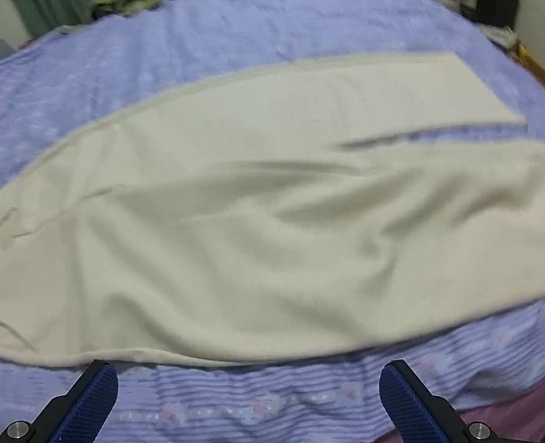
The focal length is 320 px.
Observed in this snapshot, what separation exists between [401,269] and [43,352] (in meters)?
0.41

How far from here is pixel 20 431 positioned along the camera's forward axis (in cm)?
5.4

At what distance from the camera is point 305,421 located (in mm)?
241

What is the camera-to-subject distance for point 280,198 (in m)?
0.35

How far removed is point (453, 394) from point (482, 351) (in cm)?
4.9

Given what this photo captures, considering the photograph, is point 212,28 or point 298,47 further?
point 212,28

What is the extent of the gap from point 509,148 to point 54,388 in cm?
67.7

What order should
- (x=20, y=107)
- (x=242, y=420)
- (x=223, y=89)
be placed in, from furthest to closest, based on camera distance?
(x=20, y=107)
(x=223, y=89)
(x=242, y=420)

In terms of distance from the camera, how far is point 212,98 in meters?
0.47

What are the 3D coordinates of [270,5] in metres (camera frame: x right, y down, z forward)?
(0.007, -0.592, 0.733)

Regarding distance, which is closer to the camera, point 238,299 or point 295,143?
point 238,299

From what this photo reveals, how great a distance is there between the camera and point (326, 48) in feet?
1.82

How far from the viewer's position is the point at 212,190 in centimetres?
35.0

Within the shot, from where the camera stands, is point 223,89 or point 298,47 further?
point 298,47

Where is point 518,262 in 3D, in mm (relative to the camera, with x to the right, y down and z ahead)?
(278, 34, 281)

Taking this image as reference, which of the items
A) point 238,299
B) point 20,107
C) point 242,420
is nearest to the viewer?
point 242,420

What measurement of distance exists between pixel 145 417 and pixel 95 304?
0.12m

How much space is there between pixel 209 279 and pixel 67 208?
23.9 cm

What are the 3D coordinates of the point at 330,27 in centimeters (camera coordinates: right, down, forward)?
(13.5, -44.0, 61.9)

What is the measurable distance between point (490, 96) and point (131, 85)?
678 mm

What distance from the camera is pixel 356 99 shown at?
44.3 centimetres

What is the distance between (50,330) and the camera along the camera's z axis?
293 millimetres

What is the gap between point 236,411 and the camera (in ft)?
0.79
